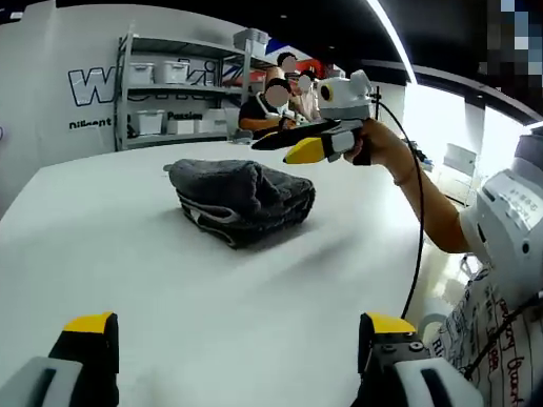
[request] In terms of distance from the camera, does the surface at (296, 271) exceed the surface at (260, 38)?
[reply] no
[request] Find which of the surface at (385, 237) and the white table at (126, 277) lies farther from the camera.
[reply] surface at (385, 237)
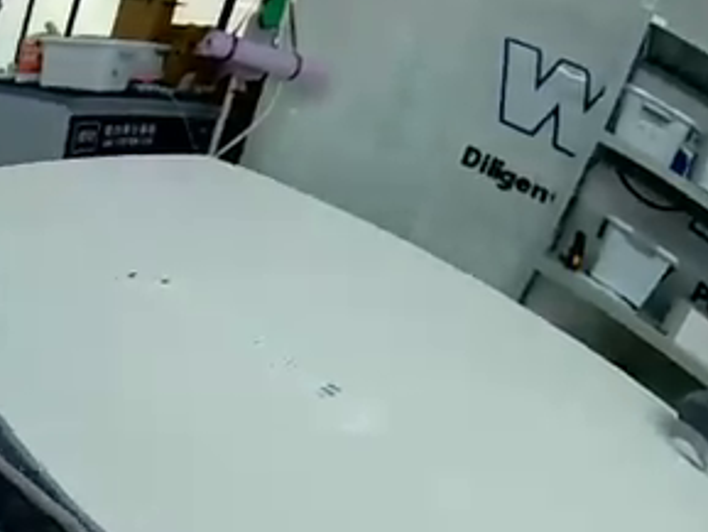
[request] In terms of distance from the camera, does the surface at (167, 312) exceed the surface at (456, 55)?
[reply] no
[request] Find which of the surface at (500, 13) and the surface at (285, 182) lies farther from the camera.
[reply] surface at (285, 182)
